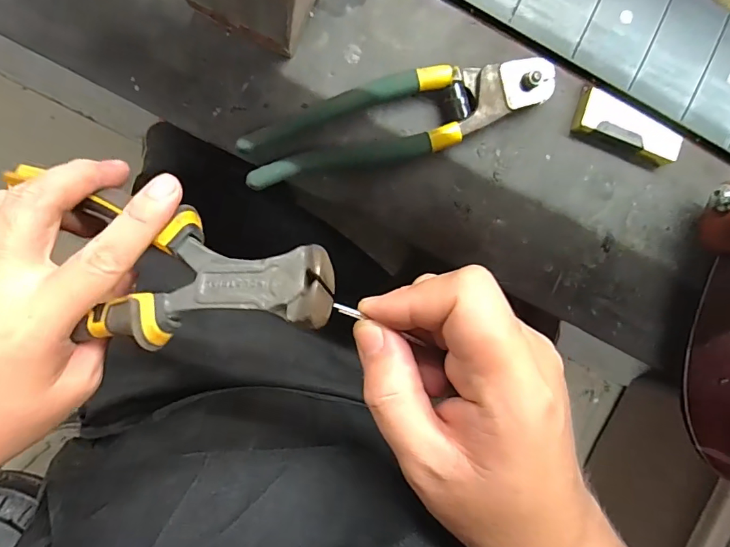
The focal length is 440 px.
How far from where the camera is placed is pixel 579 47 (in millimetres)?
166

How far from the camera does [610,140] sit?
0.944 feet

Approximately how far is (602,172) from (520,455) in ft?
0.70

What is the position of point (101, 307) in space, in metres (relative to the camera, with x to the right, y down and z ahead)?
(-0.133, 0.017, 0.223)

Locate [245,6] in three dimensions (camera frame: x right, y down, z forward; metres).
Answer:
(-0.062, -0.138, 0.228)

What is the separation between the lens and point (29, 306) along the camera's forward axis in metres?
0.20

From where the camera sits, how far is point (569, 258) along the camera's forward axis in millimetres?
292

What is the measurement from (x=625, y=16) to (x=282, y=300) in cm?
18.1

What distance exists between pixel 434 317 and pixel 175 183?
147 mm

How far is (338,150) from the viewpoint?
0.27 meters

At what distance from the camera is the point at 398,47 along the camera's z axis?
27.8 centimetres

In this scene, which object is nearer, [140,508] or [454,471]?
[454,471]

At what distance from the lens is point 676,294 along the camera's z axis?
301 millimetres

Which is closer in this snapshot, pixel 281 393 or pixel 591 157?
pixel 591 157

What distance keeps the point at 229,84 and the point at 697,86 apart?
234mm

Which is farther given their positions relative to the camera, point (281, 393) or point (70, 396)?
point (281, 393)

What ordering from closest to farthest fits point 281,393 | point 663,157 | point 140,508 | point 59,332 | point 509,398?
point 509,398 → point 59,332 → point 140,508 → point 663,157 → point 281,393

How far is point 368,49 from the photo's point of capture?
27.7cm

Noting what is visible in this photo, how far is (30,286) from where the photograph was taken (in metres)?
0.20

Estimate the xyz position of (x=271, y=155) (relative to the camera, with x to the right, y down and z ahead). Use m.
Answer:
(-0.056, -0.070, 0.263)

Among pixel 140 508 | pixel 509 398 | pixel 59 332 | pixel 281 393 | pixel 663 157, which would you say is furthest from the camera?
pixel 281 393

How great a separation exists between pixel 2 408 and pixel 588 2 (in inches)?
11.79

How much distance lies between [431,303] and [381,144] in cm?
13.7
